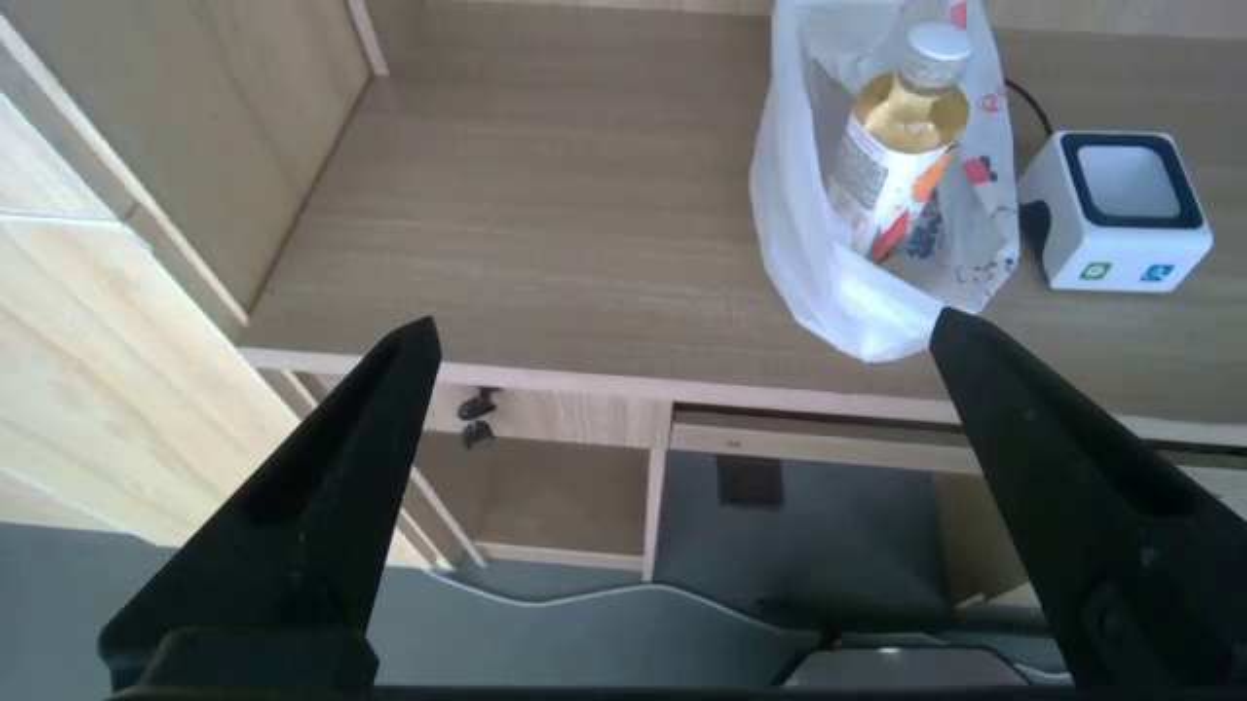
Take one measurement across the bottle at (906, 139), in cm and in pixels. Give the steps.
Physical span ≈ 6.8 cm
Edges: (853, 113), (948, 161)
Apparent span = √((948 - 853)² + (161 - 113)²) = 106 px
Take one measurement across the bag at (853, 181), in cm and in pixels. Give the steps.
Physical span ≈ 19.0 cm
Edges: (751, 181), (1014, 181)
Apparent span = 1014 - 751 = 263 px
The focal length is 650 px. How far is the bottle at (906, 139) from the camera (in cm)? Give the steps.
Depth = focal length · physical span / apparent span = 650 · 6.8 / 106 = 41.7 cm
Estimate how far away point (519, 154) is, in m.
0.58
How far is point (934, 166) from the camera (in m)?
0.42
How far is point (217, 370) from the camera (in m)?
0.53
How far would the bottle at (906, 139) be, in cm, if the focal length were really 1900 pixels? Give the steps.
Depth = focal length · physical span / apparent span = 1900 · 6.8 / 106 = 121.9 cm
